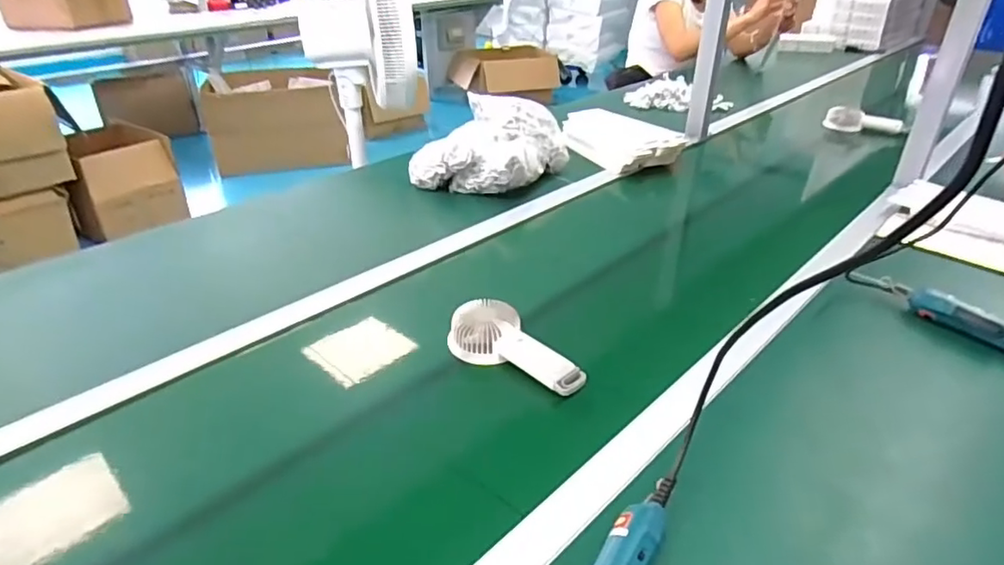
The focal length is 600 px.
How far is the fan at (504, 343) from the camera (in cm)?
68.4
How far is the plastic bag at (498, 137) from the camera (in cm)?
115.4
